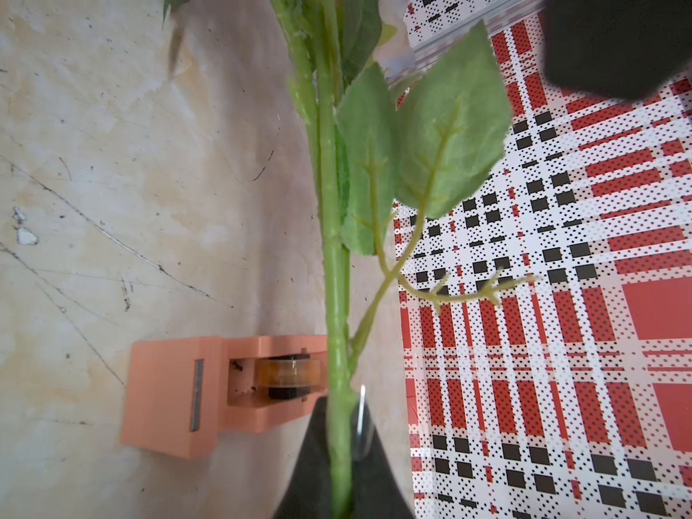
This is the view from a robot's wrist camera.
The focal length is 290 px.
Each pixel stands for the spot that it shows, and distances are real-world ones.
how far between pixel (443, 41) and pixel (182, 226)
25.4 inches
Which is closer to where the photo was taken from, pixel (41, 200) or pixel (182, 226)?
pixel (41, 200)
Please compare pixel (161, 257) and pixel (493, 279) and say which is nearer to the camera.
pixel (161, 257)
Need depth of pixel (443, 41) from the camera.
23.4 inches
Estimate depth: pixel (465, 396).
18.7 inches
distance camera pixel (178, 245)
7.2 inches
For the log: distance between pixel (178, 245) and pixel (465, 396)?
18.4 inches
